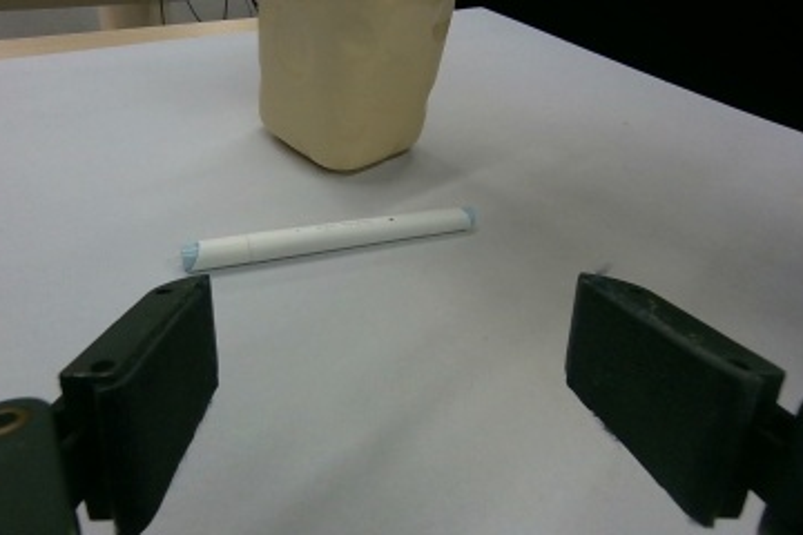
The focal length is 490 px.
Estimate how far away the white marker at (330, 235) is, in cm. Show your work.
Actual size ≈ 14.4 cm
Endpoints: (184, 259), (472, 213)
Size in the image = √((472 - 184)² + (259 - 213)²) = 292 px
Depth = focal length × actual size / size in the image = 490 × 14.4 / 292 = 24.2 cm
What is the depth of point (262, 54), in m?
0.263
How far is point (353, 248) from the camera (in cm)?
23.7
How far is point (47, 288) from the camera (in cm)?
19.2
